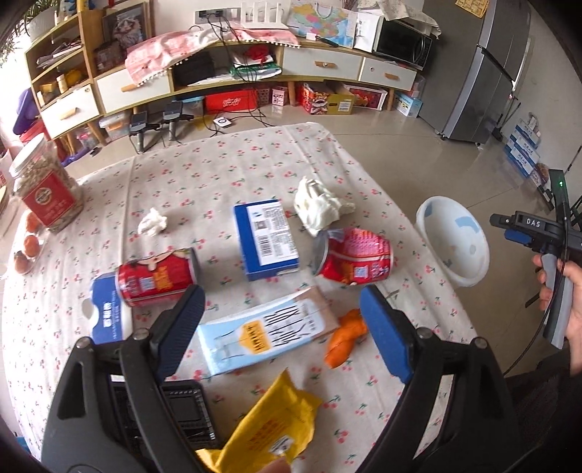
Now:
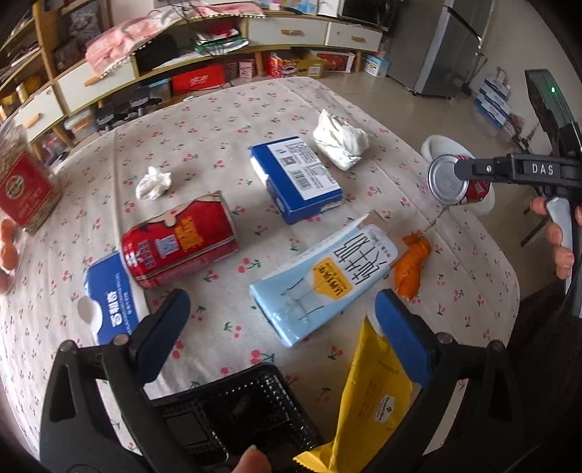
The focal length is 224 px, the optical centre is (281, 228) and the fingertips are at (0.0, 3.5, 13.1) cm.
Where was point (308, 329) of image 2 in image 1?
[227, 368]
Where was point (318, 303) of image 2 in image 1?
[240, 352]
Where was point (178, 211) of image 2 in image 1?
[159, 259]
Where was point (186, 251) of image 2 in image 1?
[159, 290]
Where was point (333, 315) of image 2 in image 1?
[252, 363]
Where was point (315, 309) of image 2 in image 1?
[236, 355]
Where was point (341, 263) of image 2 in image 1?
[267, 327]
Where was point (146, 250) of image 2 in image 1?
[133, 283]
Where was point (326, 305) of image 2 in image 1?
[246, 355]
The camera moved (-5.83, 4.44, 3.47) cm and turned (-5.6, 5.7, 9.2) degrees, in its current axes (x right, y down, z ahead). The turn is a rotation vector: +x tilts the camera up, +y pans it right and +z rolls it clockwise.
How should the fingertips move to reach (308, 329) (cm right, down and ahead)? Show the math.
Same point in image 1: (227, 368)
Lens distortion: too large to triangulate
Depth ≈ 12.5 cm
Right of the camera ≈ 1.6 cm
Down from the camera ≈ 6.1 cm
From the fingertips = (right, down, depth) - fingertips = (1.6, 6.1, 12.5) - (0.0, 3.5, 13.1) = (1.6, 2.6, -0.6) cm
Between the fingers? no
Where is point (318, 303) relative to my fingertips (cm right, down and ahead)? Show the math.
Same point in image 1: (240, 352)
Lens distortion: large, but it has little effect on this depth
With the camera's turn undone = (240, 352) rotated by (5.6, -5.7, -9.2) degrees = (237, 333)
Shift in x = 237 - 318 = -81 px
Pixels from centre = 237 - 281 = -44 px
Depth = (focal length · move right - pixels from centre · move ahead) / shift = (224 · (-5.83) - (-44) · 3.47) / (-81) = (-1305.92 - (-152.68)) / (-81) = -1153.24 / (-81) = 14.2 cm
Right of the camera ≈ 2.5 cm
Down from the camera ≈ 5.0 cm
From the fingertips = (right, down, depth) - fingertips = (2.5, 5.0, 14.2) - (0.0, 3.5, 13.1) = (2.5, 1.5, 1.1) cm
Between the fingers? maybe
